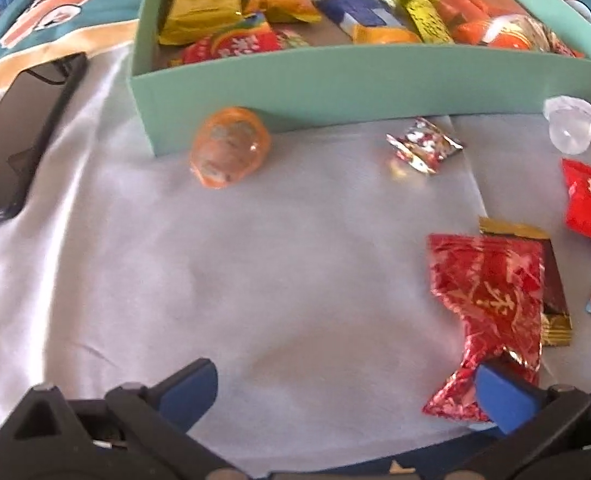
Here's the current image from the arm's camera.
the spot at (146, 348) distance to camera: 17.0 cm
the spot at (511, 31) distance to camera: 24.2 cm
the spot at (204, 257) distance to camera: 19.4 cm
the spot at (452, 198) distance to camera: 21.6 cm
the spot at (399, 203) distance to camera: 21.3 cm
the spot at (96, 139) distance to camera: 23.5 cm
